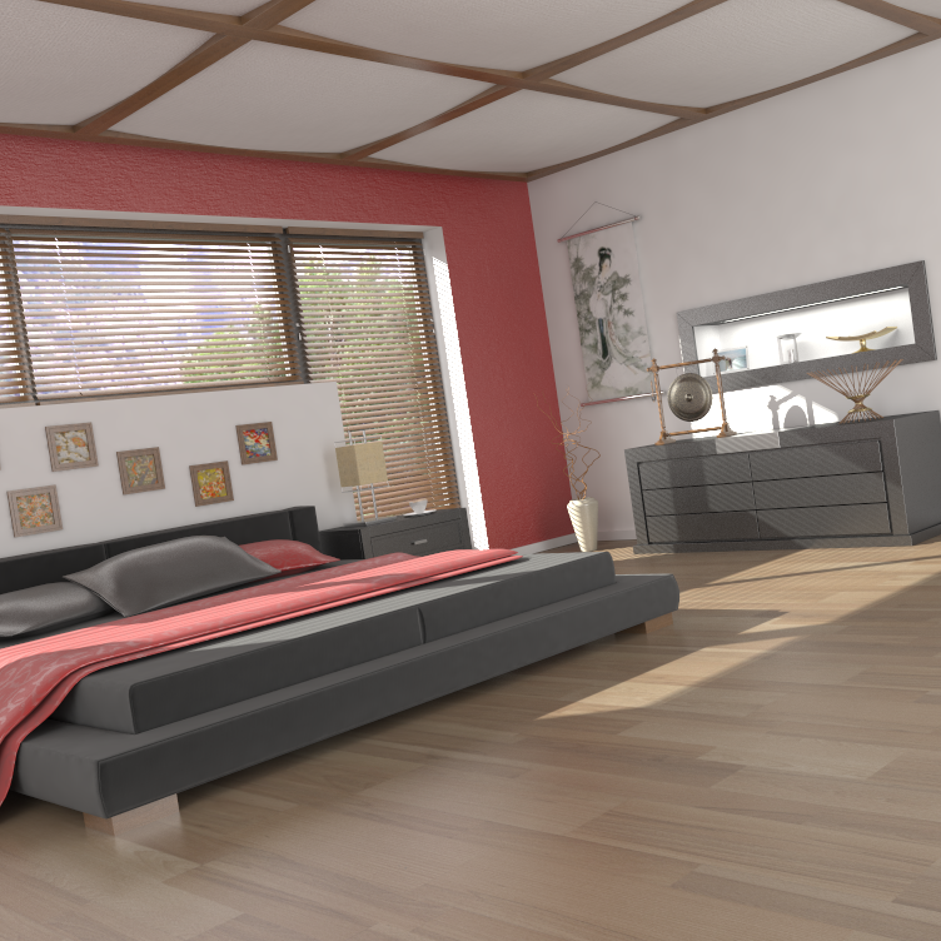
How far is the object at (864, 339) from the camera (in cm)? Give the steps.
Edge pixels: (826, 338), (896, 327)
Physical size ≈ 38.9 cm
Size in pixels = √((896 − 826)² + (338 − 327)²) = 71 px
Focal length ≈ 1110 px
Depth = focal length × physical size ÷ size in pixels = 1110 × 38.9 ÷ 71 = 608.2 cm
